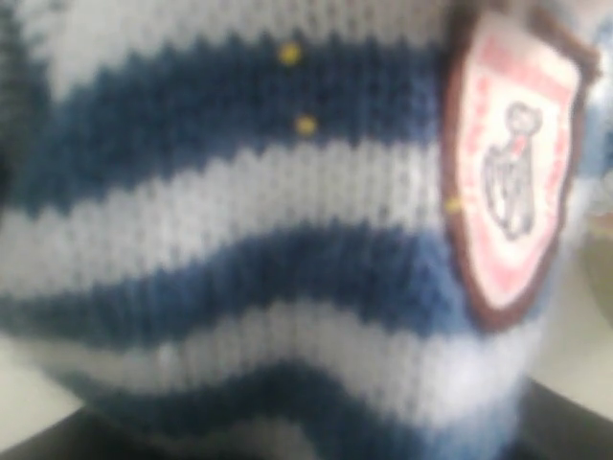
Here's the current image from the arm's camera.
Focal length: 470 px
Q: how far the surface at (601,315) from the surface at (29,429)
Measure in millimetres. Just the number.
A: 295
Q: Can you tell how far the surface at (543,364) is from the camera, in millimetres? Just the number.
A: 259
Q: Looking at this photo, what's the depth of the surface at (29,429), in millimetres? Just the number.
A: 219
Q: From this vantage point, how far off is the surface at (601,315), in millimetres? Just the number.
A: 261
